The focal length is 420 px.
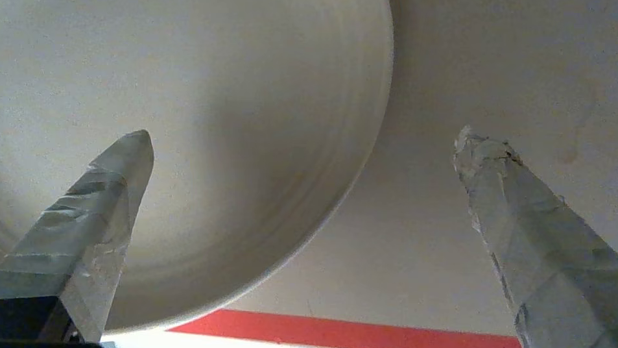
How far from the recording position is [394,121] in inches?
6.50

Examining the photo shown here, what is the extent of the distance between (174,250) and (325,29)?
104 millimetres

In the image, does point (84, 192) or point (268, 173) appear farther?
point (268, 173)

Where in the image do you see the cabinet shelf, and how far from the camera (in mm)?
(364, 333), 147 mm

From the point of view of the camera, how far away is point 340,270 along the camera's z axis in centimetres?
15.2

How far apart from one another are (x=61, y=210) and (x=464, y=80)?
5.80 inches

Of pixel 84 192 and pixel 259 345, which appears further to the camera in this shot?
pixel 259 345

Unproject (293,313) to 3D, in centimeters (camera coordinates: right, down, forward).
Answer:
(-0.6, 4.9, 14.9)

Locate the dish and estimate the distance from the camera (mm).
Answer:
[131, 60], 174 mm

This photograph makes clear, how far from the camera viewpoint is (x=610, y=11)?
173 millimetres

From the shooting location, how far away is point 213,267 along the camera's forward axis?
0.489 ft

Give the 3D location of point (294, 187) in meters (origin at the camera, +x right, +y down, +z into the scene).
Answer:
(-0.006, 0.005, 0.157)

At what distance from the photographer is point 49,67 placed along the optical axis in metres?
0.173

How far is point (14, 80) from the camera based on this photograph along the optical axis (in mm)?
171

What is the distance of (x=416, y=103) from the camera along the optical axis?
16.7 cm

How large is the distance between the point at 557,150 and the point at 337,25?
9.4 cm

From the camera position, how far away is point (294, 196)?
156 millimetres

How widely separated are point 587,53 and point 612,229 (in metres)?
0.068

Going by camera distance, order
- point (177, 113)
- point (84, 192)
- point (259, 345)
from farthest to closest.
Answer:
point (177, 113) → point (259, 345) → point (84, 192)
